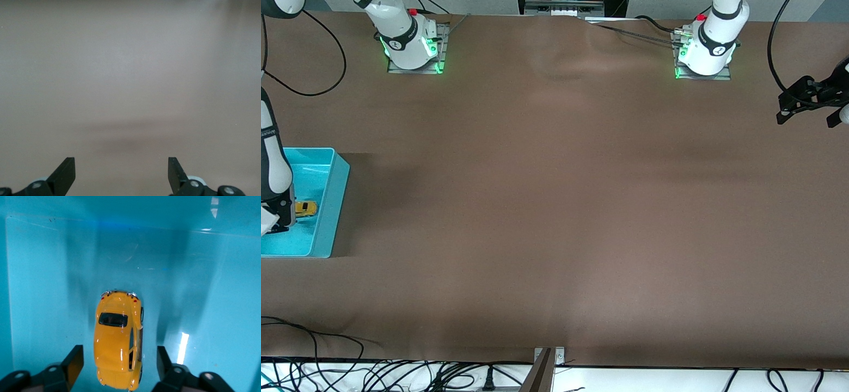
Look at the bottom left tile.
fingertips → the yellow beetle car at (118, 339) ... 3 cm.
